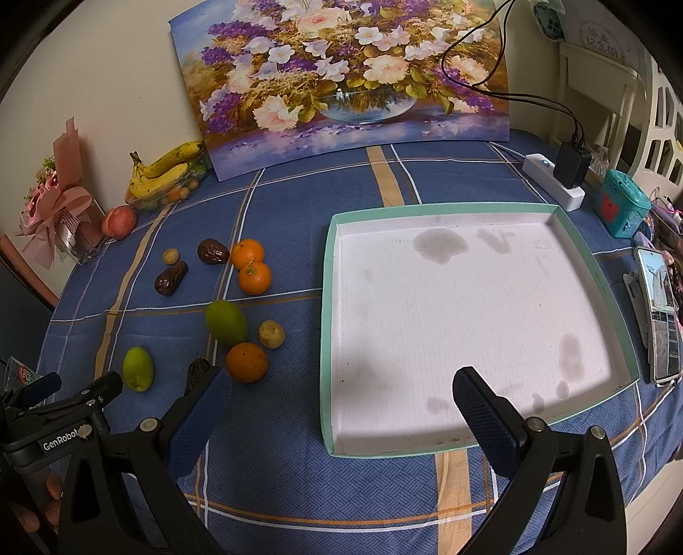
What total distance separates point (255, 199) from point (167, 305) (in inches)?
7.92

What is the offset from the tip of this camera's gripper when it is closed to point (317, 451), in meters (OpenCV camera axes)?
(-0.018, 0.082, 0.042)

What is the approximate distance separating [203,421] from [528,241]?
12.93 inches

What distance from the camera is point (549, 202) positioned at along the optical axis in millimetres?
272

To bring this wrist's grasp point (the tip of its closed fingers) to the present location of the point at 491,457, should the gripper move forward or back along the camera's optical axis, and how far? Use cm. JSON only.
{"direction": "back", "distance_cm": 6.4}

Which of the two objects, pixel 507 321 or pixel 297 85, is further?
pixel 297 85

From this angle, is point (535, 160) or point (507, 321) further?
point (535, 160)

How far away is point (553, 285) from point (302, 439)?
278mm

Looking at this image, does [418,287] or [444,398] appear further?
[418,287]

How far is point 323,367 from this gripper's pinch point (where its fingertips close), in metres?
0.06

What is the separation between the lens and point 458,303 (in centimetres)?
21.7

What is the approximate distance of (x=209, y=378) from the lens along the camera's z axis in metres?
0.09

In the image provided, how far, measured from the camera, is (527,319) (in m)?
0.19

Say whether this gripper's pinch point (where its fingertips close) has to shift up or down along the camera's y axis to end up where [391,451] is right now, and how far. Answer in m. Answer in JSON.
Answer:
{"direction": "down", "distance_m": 0.078}

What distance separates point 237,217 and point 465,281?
31.0cm

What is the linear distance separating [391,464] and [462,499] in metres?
0.06

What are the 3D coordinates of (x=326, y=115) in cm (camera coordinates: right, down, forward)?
(-2.4, -30.0, 36.9)

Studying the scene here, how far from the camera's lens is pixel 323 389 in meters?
0.17

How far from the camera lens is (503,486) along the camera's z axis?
0.12 meters

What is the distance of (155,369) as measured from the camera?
233 millimetres

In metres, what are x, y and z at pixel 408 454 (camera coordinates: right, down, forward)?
(0.044, 0.102, 0.140)

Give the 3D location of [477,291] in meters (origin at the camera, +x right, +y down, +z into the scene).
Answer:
(0.127, -0.002, 0.219)

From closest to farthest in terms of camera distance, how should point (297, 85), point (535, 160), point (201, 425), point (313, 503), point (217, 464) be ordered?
point (201, 425) < point (313, 503) < point (217, 464) < point (535, 160) < point (297, 85)

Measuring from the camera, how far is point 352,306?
0.770ft

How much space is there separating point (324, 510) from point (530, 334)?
0.728 feet

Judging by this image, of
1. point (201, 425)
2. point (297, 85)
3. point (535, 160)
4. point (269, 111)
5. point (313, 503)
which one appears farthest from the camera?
point (269, 111)

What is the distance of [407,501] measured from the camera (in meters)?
0.14
